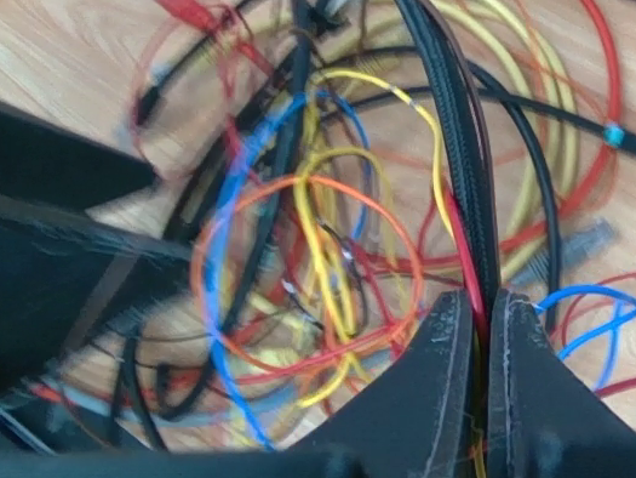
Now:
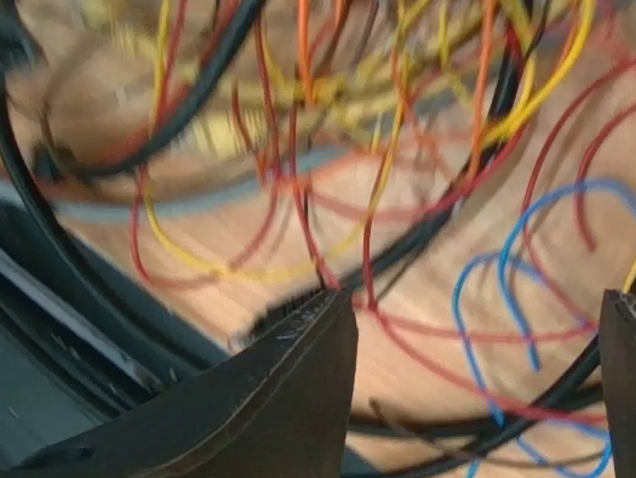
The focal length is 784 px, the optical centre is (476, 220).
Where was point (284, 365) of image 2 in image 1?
on the gripper
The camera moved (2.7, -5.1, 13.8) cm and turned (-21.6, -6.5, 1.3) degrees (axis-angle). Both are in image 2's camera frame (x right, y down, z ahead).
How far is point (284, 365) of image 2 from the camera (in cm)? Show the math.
Match in image 1: it moves with the camera, so can't triangulate
Estimated depth ~ 10.4 cm
